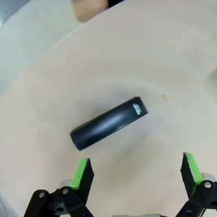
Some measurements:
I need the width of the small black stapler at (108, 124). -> Around 2.9 cm across.
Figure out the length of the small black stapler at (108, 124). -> 10.9 cm, roughly.
